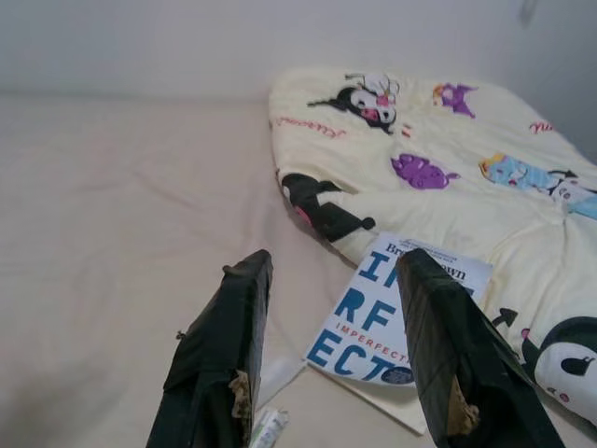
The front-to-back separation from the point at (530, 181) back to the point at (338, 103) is 7.5 in.
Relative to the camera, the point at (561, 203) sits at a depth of 22.4 in.
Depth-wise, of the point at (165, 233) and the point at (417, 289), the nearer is the point at (417, 289).
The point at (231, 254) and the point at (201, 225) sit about 3.2 in from each other.
